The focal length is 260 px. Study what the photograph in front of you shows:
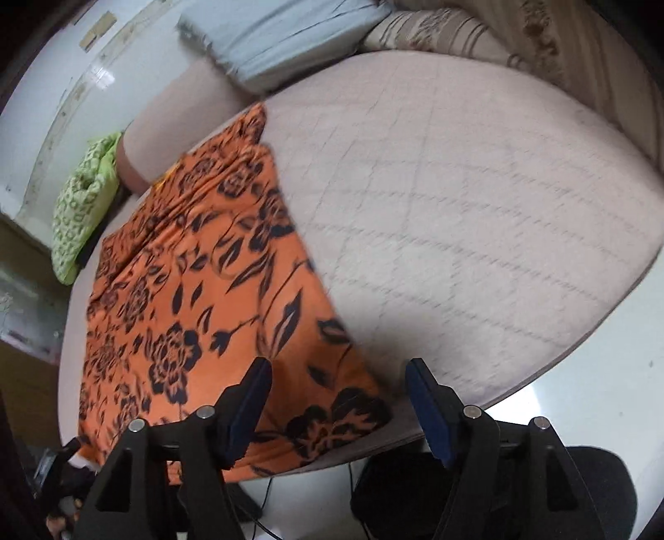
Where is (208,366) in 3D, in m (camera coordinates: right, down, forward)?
(-0.093, 0.055, 0.168)

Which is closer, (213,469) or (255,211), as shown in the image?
(213,469)

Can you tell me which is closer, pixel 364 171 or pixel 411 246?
pixel 411 246

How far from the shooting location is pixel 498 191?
5.79 inches

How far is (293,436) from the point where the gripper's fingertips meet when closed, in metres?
0.050

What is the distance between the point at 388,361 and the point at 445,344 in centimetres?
3.3

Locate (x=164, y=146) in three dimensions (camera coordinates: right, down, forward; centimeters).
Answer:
(-43.6, -37.3, 47.7)

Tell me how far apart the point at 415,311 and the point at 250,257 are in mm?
131

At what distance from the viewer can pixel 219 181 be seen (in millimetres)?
272

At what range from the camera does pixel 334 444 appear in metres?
0.120

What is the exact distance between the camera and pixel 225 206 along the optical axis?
0.243m

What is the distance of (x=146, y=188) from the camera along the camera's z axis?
1.777ft

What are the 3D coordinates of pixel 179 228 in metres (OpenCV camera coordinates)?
(-0.193, -0.078, 0.273)

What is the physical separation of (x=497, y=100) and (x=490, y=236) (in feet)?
0.652

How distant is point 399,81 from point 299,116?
0.152 meters

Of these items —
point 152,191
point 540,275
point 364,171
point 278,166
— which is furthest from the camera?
point 152,191

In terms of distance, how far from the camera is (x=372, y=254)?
0.168 meters

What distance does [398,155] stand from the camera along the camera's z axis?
19.6cm

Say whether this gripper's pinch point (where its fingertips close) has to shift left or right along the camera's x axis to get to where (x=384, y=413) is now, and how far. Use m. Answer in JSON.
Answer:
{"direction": "right", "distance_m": 0.024}

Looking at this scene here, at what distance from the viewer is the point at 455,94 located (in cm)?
20.7

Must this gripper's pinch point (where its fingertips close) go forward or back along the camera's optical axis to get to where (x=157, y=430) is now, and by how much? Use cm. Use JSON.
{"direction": "back", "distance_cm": 6.7}

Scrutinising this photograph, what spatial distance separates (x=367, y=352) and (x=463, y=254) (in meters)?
0.082

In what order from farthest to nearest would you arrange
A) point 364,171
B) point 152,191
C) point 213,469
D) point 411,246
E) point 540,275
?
point 152,191
point 364,171
point 411,246
point 540,275
point 213,469

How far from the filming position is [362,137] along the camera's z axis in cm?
22.6

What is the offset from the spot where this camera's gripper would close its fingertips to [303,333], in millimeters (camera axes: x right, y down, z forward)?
(-20, -11, 21)

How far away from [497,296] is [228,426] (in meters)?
0.143

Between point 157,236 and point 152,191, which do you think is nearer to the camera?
point 157,236
